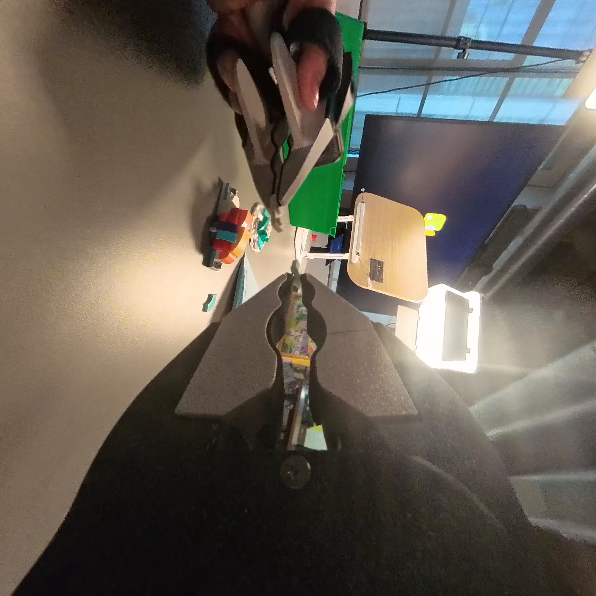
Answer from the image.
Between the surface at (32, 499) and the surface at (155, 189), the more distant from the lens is the surface at (155, 189).
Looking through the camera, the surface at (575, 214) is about 2.16 m away.
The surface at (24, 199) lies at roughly 0.09 m from the camera.
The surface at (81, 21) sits 0.10 m from the camera.
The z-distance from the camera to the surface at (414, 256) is 0.73 m.
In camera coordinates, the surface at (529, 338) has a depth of 2.90 m.
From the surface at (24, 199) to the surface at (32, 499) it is 0.12 m.
